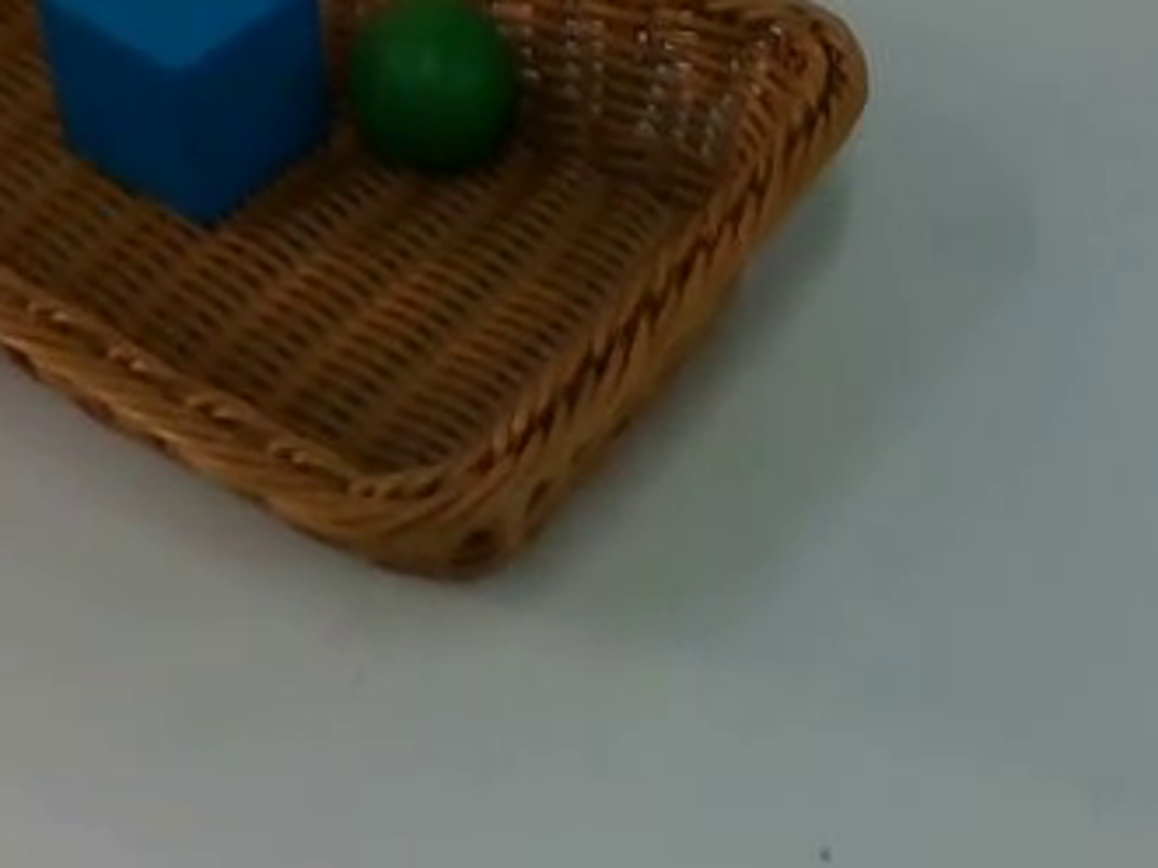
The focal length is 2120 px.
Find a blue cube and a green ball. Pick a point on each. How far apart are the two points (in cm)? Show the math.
Blue cube: at (176, 33), depth ~ 52.3 cm
Green ball: at (435, 61), depth ~ 54.4 cm
Gap across the image ~ 6.1 cm
Depth gap = 54.4 - 52.3 = 2.1 cm
Straight-line distance = sqrt(gap across the image**2 + depth gap**2) = sqrt(6.1**2 + 2.1**2) = 6.5 cm
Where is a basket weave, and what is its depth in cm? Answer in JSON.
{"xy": [397, 355], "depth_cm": 52.8}
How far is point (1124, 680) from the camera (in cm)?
47.7
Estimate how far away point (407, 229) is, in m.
0.559
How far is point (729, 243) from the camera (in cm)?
48.0
